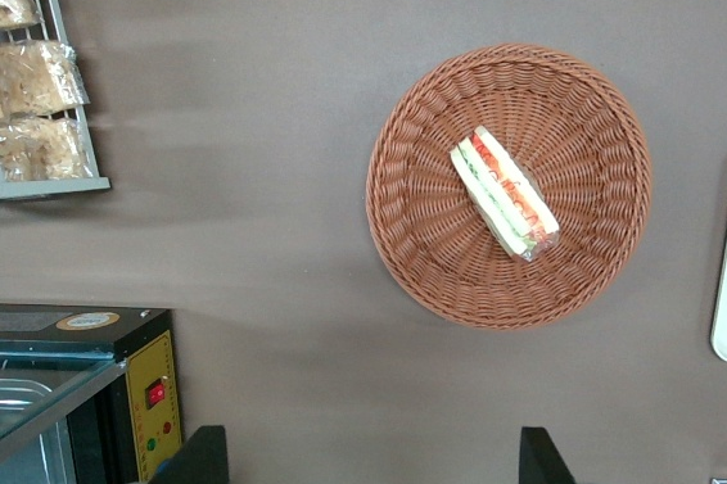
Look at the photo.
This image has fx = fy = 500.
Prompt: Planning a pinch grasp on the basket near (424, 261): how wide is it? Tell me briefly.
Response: The physical width of the basket near (424, 261) comes out to 29.1 centimeters.

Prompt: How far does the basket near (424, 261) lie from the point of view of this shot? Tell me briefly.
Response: Seen from the camera, the basket near (424, 261) lies at a depth of 57.1 centimeters.

